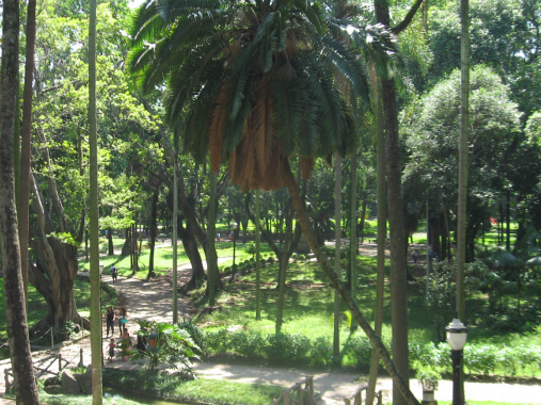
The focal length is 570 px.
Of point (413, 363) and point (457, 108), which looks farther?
point (457, 108)

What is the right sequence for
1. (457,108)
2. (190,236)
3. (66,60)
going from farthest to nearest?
1. (190,236)
2. (457,108)
3. (66,60)

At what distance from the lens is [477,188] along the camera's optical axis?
1076 inches

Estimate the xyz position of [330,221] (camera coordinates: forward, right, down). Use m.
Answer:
(53.25, 5.45, 1.72)

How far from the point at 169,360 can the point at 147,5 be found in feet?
37.6

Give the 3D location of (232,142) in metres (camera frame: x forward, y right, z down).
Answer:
(10.15, -0.69, -1.07)

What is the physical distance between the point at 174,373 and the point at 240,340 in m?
3.42

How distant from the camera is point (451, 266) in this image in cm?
2199

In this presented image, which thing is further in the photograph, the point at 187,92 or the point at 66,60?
the point at 66,60

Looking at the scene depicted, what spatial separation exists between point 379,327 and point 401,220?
336cm

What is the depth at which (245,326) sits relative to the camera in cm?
2510

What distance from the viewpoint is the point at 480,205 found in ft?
87.2

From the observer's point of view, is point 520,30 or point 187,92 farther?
point 520,30

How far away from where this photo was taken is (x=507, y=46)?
37.7m

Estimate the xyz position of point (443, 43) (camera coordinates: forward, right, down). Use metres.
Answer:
(37.08, 10.90, -10.10)

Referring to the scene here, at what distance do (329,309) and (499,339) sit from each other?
9.37 m

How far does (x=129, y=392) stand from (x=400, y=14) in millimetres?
15143

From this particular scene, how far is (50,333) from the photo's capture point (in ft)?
76.1

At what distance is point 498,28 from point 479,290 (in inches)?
704

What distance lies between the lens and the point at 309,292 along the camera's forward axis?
113 feet

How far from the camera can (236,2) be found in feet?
35.5

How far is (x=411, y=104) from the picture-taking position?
27.1 meters

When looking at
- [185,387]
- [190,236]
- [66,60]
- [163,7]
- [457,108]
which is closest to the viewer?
[163,7]
